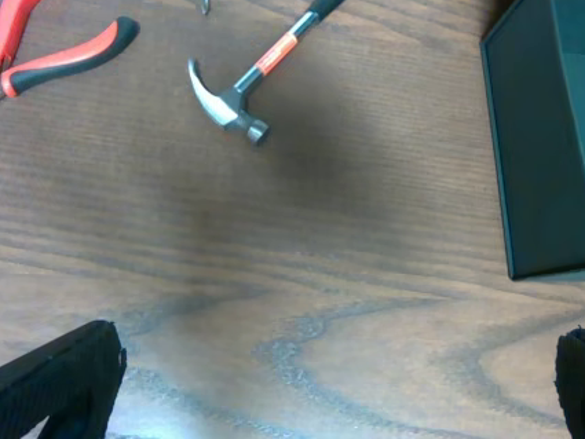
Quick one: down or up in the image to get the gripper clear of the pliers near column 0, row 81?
down
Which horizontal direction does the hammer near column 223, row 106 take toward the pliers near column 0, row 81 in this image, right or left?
left
